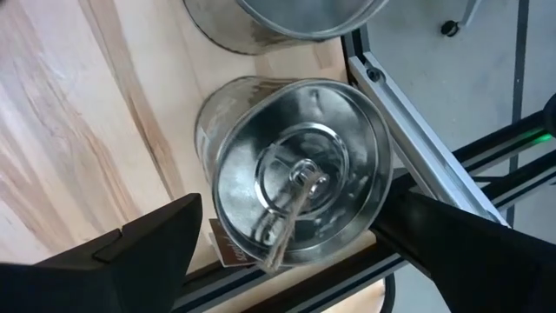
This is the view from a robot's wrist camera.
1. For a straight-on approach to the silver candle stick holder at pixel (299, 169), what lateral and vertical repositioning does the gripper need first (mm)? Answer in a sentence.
Along its own axes, the gripper should go toward the silver candle stick holder at pixel (299, 169) by 1 millimetre left and 4 millimetres up.
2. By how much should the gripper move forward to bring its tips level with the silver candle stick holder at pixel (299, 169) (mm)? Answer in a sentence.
Projected onto the approach axis, the distance from the fingertips to the silver candle stick holder at pixel (299, 169) comes to 29 millimetres.
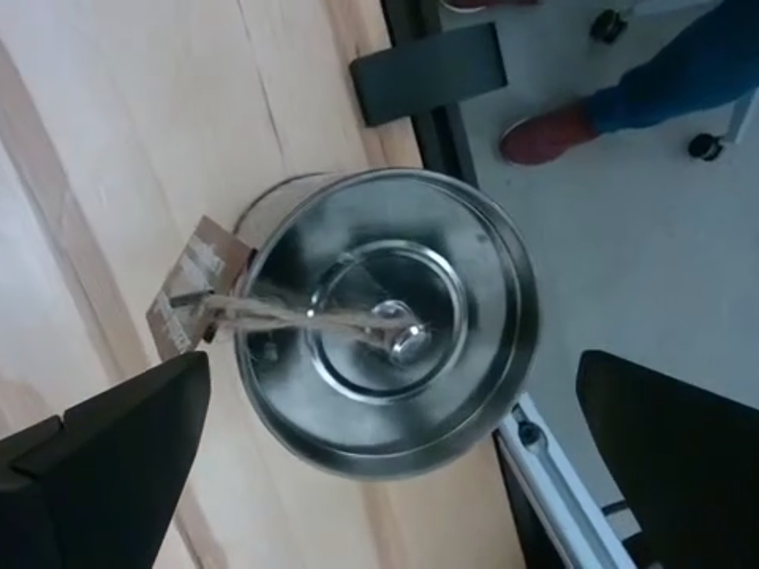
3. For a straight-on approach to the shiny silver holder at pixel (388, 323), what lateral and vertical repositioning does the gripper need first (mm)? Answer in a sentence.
Along its own axes, the gripper should go toward the shiny silver holder at pixel (388, 323) by 1 millimetre left and 6 millimetres up.
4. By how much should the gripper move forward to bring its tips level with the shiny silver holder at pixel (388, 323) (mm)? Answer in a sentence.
Projected onto the approach axis, the distance from the fingertips to the shiny silver holder at pixel (388, 323) comes to 16 millimetres.
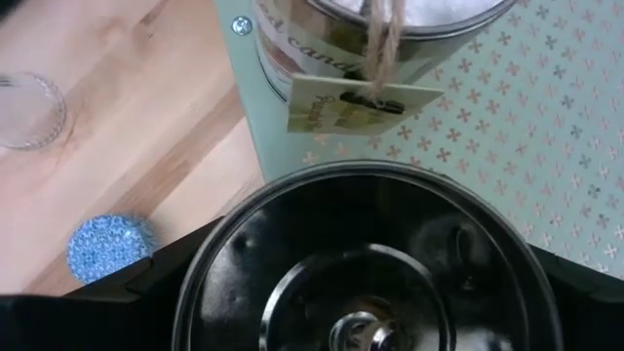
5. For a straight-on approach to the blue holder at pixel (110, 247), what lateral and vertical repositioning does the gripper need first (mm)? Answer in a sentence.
Along its own axes, the gripper should go toward the blue holder at pixel (110, 247) by 174 millimetres left and 82 millimetres down.
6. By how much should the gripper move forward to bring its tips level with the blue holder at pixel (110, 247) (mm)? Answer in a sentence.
Projected onto the approach axis, the distance from the fingertips to the blue holder at pixel (110, 247) comes to 120 millimetres.
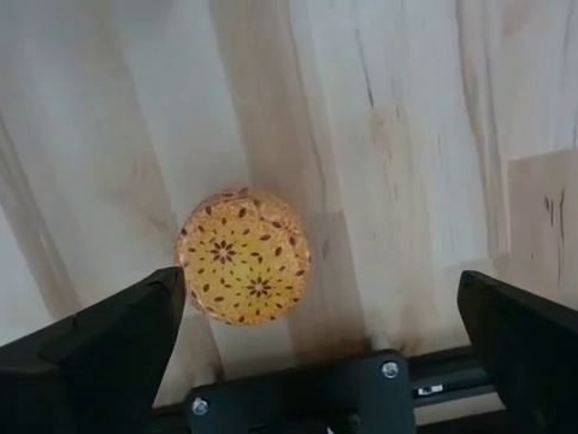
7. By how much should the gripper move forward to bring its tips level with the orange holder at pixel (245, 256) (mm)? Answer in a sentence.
Projected onto the approach axis, the distance from the fingertips to the orange holder at pixel (245, 256) comes to 60 millimetres.
